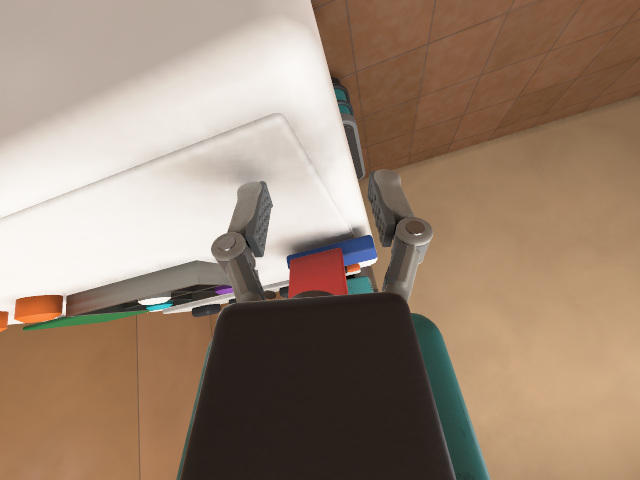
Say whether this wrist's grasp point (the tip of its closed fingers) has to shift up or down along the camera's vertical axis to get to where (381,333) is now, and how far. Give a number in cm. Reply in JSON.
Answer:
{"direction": "down", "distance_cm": 3.3}

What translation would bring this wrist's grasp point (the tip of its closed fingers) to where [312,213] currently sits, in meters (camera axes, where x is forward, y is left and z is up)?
(0.081, 0.005, 0.002)

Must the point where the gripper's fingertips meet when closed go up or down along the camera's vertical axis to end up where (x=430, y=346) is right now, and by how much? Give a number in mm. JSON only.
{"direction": "down", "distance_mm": 42}

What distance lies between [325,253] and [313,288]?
0.142ft

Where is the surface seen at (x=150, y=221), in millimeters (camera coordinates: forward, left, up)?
(156, 105, 11)

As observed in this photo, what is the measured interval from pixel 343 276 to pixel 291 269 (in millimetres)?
60

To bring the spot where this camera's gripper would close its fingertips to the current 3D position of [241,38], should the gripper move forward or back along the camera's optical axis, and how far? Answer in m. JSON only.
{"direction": "back", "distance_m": 0.038}

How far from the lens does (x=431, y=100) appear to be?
1.357 meters

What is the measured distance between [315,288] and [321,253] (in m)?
0.043

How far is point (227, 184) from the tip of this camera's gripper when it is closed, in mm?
51

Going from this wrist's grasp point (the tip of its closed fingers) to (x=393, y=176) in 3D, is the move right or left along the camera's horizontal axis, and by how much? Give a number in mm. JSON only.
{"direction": "right", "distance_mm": 33}

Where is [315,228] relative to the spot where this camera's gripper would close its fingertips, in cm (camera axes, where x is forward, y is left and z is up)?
(12.1, 0.4, -0.8)

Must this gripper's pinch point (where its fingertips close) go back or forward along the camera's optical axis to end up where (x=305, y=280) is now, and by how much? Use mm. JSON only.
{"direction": "forward", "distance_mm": 139}

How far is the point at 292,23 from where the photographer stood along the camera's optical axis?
82 mm

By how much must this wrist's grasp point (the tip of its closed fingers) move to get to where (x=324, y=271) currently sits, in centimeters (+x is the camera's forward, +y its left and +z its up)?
(13.9, -0.5, -5.1)

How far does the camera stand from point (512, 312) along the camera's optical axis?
1.663m

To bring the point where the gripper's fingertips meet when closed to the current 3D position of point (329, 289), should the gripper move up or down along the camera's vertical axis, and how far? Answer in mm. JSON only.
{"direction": "down", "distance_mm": 67}

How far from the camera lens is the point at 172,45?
0.087 metres

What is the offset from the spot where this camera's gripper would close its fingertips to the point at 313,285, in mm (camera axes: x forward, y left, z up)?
(132, 6, -64)

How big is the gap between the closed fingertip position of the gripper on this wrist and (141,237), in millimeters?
139
